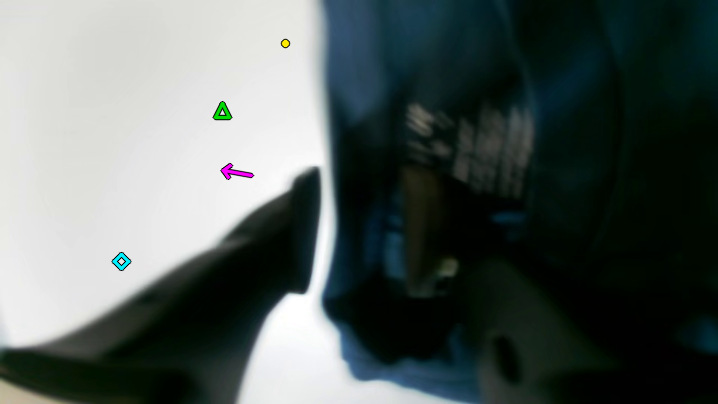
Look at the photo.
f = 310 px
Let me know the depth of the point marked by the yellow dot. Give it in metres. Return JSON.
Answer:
{"estimate_m": 0.120}
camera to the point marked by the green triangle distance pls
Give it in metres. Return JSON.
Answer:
{"estimate_m": 0.138}
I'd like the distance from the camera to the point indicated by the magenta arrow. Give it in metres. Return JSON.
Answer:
{"estimate_m": 0.147}
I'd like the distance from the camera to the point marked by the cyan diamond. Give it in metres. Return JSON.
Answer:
{"estimate_m": 0.193}
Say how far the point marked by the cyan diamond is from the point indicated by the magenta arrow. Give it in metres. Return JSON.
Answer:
{"estimate_m": 0.112}
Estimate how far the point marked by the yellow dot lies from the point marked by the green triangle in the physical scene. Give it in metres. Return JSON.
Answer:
{"estimate_m": 0.043}
